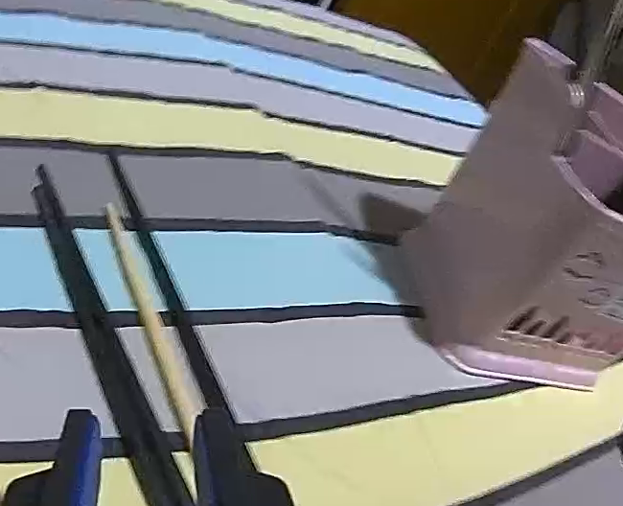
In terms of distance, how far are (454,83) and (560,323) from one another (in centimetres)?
40.7

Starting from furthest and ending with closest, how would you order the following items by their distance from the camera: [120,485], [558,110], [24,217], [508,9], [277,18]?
[508,9] → [277,18] → [558,110] → [24,217] → [120,485]

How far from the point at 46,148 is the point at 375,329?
17.9cm

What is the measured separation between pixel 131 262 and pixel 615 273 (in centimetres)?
22.8

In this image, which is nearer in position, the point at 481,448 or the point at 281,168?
the point at 481,448

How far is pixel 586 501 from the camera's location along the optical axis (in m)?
0.270

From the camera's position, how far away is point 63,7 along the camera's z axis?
0.370 meters

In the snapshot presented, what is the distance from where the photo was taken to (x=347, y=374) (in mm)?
249

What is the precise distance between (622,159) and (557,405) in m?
0.137

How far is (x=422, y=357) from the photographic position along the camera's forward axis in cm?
28.1

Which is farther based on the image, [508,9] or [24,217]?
[508,9]

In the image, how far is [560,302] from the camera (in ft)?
0.899

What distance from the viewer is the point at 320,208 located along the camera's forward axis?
32.4cm

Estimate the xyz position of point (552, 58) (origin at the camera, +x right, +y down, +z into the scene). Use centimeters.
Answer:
(12.1, -9.1, 25.8)

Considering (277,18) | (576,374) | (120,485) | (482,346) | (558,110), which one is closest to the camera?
(120,485)

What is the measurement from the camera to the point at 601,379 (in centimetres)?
35.8

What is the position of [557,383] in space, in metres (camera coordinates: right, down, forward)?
(0.150, 0.073, 0.324)

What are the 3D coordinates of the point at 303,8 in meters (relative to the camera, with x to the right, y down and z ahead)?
(0.002, -0.259, 0.594)

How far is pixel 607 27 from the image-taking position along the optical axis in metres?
0.213

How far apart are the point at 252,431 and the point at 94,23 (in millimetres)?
304

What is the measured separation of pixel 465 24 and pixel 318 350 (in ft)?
5.850

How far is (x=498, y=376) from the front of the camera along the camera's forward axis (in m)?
0.301

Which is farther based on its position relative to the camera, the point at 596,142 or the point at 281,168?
the point at 281,168
